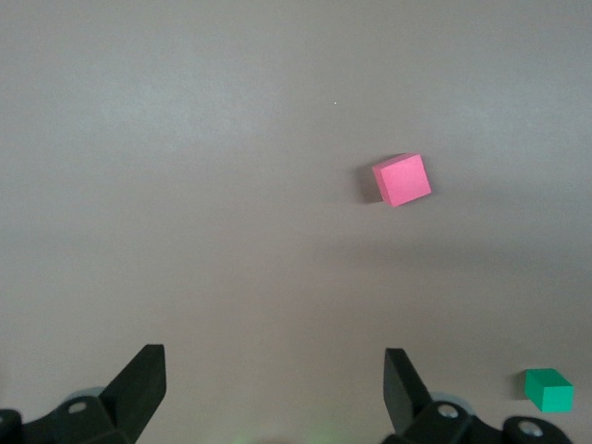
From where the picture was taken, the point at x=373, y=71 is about 0.56 m away.
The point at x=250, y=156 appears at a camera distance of 0.59 m.
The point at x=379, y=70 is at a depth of 0.56 m.
